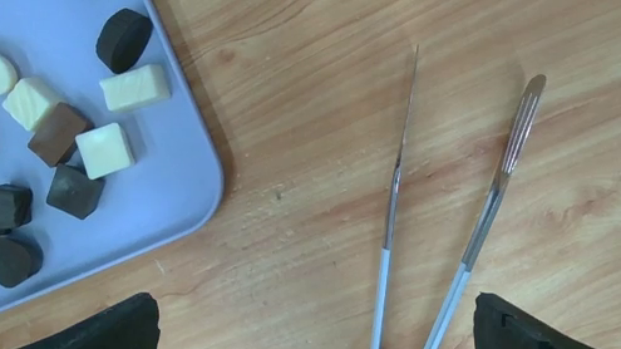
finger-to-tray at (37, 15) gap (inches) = 12
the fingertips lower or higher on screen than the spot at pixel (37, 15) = lower
